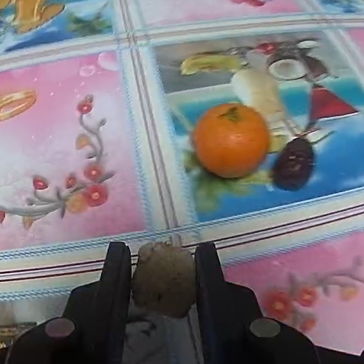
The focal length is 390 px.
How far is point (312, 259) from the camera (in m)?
0.16
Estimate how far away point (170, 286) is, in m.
0.12
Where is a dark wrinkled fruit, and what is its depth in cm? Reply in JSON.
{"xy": [296, 161], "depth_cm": 17.1}
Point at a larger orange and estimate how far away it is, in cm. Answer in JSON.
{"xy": [231, 140], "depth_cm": 16.5}
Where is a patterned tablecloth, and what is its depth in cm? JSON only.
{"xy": [40, 130], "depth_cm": 20.7}
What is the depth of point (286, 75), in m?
0.23
